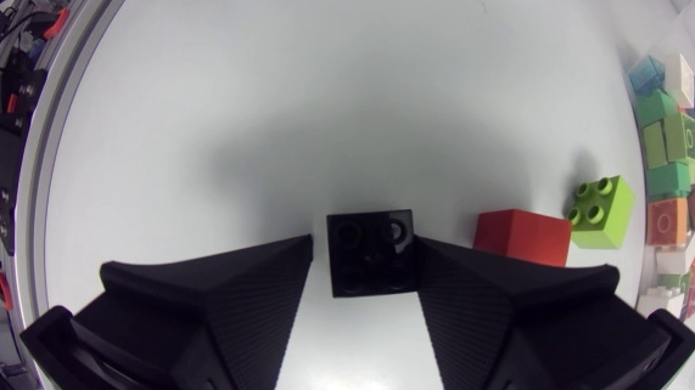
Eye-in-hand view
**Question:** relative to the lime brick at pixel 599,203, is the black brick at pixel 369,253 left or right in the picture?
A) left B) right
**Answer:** A)

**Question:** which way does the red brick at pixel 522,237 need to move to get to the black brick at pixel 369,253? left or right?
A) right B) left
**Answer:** B)

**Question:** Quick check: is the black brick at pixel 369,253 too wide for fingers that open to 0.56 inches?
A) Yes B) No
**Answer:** A)

